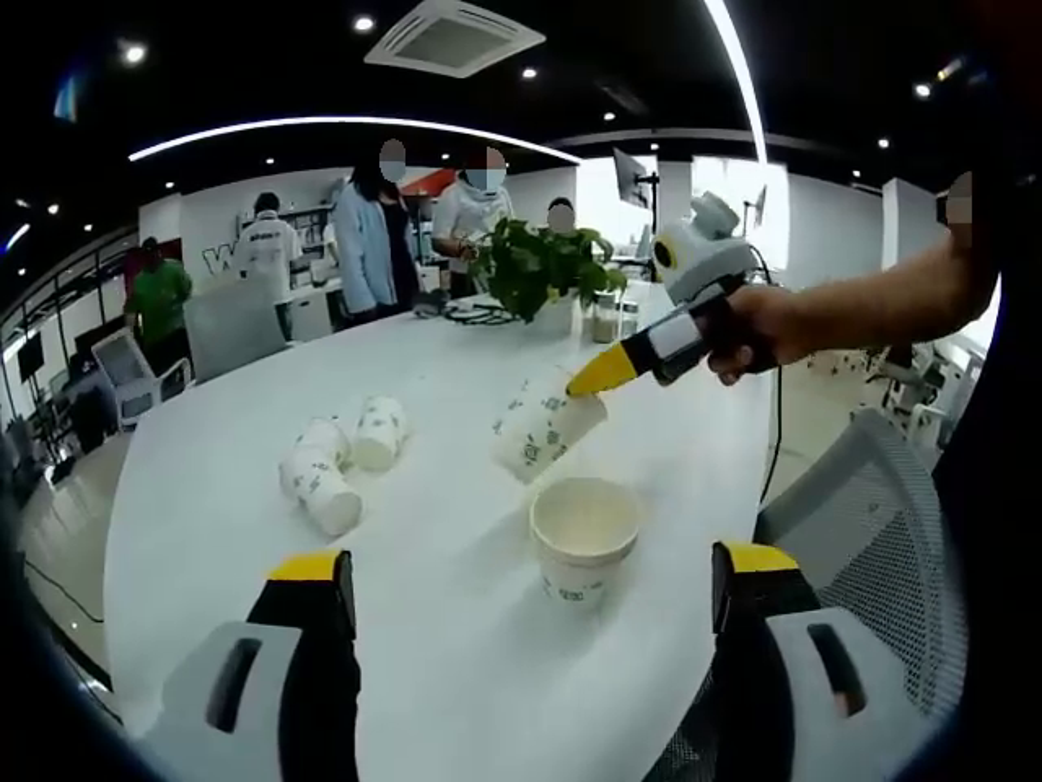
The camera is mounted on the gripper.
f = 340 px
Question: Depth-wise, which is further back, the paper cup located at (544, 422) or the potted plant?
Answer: the potted plant

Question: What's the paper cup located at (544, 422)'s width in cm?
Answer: approx. 7.2 cm

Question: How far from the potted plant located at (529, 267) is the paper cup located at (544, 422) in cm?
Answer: approx. 57.0 cm

